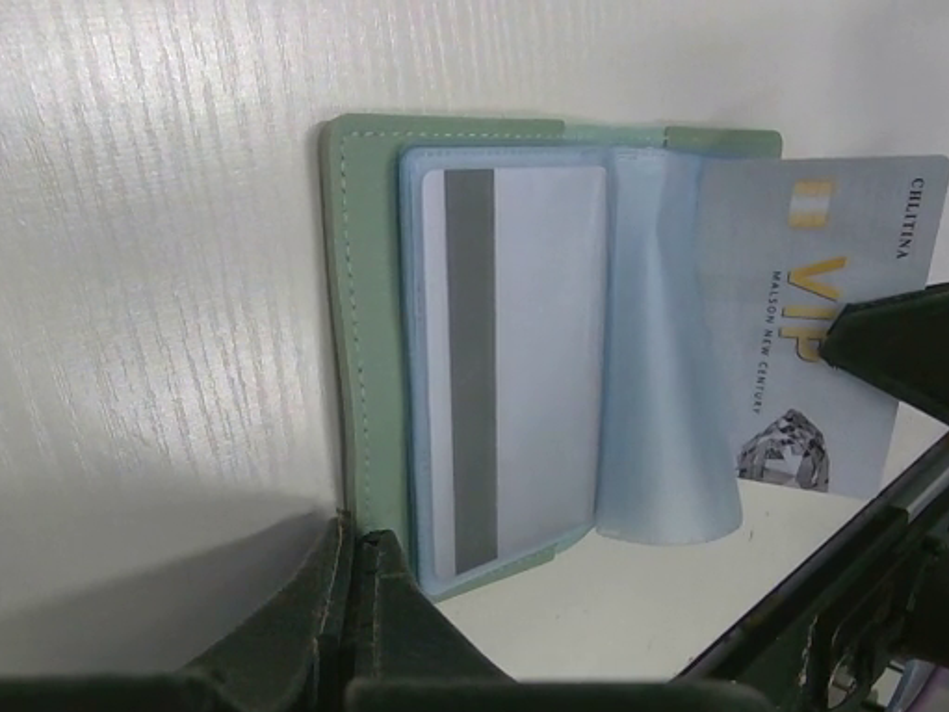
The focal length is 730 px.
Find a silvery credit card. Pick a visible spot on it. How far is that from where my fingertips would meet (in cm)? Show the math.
Where the fingertips would meet: at (367, 547), depth ≈ 14.9 cm
Silvery credit card: at (805, 240), depth ≈ 17.6 cm
Forward = object depth - fingertip depth = 17.6 - 14.9 = 2.7 cm
Right of the fingertips ≈ 10.6 cm
Down from the fingertips ≈ -7.1 cm
Straight-line distance = √(forward² + right² + down²) = √(2.7² + 10.6² + (-7.1)²) = 13.0 cm
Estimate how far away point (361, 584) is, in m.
0.110
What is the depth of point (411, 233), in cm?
13.7
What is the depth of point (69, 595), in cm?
11.9
